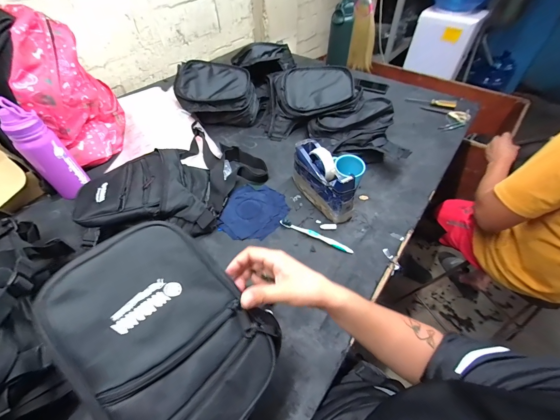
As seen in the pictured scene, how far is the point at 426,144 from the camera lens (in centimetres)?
87.0

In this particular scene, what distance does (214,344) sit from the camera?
266 millimetres

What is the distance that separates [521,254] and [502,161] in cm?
27.3

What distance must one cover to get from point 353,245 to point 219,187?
351 mm

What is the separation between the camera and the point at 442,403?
0.775 ft

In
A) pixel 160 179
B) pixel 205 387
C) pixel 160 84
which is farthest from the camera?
pixel 160 84

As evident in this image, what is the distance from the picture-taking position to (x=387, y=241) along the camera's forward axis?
23.32 inches

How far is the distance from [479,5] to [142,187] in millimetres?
1995

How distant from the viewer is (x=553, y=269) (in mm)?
613

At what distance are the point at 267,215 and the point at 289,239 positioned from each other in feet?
0.29

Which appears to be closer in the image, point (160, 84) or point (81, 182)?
point (81, 182)

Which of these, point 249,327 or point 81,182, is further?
point 81,182

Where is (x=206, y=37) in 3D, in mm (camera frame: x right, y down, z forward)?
(-366, -857, 1278)

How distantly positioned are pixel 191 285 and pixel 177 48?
130.8cm

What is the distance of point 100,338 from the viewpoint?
0.22 meters

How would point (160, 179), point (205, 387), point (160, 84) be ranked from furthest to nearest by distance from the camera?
point (160, 84), point (160, 179), point (205, 387)

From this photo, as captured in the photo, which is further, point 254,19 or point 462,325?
point 254,19

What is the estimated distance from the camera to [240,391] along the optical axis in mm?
262

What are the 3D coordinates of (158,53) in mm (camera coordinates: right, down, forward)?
(-540, -698, 1145)

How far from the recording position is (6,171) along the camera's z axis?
0.61m

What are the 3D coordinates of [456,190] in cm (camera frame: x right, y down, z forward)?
(83.6, -9.2, 121.9)

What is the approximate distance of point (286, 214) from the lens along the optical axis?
0.64 meters

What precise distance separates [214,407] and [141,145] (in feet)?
2.40
